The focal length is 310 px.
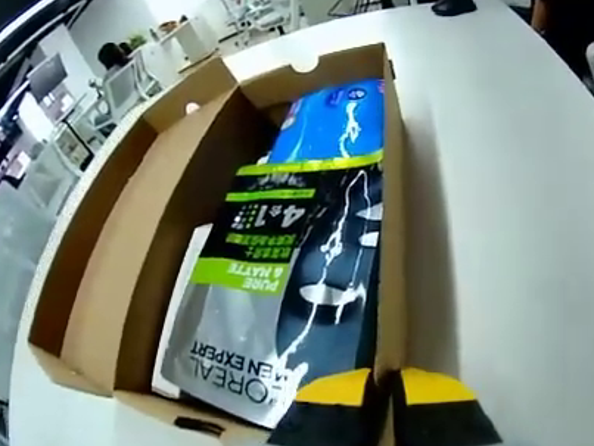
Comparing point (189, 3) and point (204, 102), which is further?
point (189, 3)

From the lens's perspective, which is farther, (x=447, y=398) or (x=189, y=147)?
(x=189, y=147)

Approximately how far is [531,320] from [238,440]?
17.4cm

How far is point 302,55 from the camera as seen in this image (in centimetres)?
51.7

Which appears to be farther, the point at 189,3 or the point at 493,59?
the point at 189,3

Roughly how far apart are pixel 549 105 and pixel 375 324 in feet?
0.97

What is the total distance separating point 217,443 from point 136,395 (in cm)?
8.1

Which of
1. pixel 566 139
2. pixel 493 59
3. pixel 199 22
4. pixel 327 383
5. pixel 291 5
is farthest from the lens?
pixel 199 22

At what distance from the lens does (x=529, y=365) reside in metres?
0.13

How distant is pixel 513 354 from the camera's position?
0.14 m

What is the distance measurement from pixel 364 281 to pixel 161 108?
330mm

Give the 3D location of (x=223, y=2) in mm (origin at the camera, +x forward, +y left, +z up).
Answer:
(3494, 1261, 3041)

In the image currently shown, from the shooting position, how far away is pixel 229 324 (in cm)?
15.8

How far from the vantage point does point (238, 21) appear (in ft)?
10.70

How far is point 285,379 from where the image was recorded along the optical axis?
0.13 meters

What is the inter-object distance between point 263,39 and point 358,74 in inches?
120.93

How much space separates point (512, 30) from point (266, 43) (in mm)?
555

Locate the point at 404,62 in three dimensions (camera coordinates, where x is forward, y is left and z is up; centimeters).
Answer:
(36.7, -13.4, 22.3)

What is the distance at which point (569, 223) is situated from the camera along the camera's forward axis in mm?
158

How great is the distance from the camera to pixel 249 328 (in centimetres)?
15.0

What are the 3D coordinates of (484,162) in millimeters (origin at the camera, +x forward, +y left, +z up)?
(222, -153, 53)

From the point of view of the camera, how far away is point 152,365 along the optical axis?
0.561ft

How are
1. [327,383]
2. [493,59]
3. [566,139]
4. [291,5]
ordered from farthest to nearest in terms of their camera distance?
[291,5]
[493,59]
[566,139]
[327,383]
